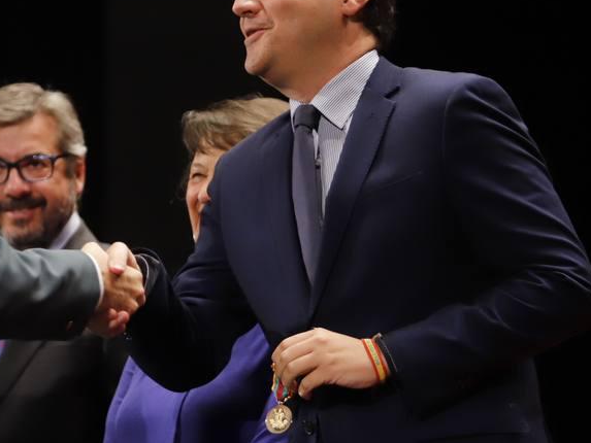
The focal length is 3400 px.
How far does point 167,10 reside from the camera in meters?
10.1

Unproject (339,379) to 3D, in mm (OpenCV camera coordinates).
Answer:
(62, 221, 4751)

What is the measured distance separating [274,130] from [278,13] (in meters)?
0.20

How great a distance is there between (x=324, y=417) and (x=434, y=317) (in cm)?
23

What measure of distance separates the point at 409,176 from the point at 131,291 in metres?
0.55

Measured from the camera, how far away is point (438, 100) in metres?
5.02

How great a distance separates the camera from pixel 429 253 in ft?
16.2

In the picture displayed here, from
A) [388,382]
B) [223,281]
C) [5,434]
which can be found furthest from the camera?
[5,434]

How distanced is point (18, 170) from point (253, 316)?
2.09 m

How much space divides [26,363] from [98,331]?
2139mm

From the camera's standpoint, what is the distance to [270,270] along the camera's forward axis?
5.21m

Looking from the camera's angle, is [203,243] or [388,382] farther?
[203,243]

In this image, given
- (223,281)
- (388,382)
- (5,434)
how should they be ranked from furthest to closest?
(5,434)
(223,281)
(388,382)

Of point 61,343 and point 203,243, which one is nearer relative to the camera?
point 203,243

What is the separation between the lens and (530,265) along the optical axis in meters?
4.85

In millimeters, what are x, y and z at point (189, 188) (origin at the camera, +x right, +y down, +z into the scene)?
(-216, -68, 6935)

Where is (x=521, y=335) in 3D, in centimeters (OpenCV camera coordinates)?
(32, 16, 476)

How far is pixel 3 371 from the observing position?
7.38 metres

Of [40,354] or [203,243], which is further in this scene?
[40,354]

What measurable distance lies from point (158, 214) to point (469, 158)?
16.8ft

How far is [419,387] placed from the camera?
4.72 metres

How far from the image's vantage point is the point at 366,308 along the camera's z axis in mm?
4948

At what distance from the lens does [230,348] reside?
5.85 metres
